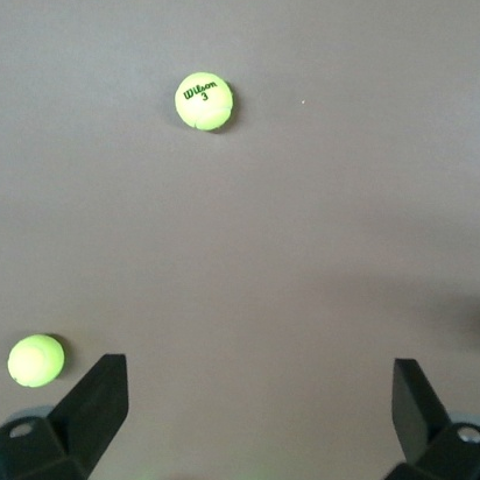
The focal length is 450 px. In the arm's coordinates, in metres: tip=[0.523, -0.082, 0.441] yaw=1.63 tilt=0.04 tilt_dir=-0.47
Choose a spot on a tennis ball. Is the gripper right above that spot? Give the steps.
Tennis ball: pixel (204, 98)
Going straight down, the gripper lands at: (288, 219)
Error right in the image ≈ -0.095 m
Error up in the image ≈ 0.154 m
Image right, in the arm's axes = (cos(yaw), sin(yaw)) = (cos(1.63), sin(1.63)) = (-0.059, 0.998)
Image up, in the arm's axes = (-sin(yaw), cos(yaw)) = (-0.998, -0.059)
Move = error right × image right + error up × image up = -0.095 × (-0.059, 0.998) + 0.154 × (-0.998, -0.059) = (-0.148, -0.104) m
New position = tip + move = (0.523, -0.082) + (-0.148, -0.104) = (0.375, -0.186) m
Length of the move = √((-0.148)² + (-0.104)²) = 0.181 m
Lined up (within 0.02 m)? 0.181 ≥ 0.02, so no
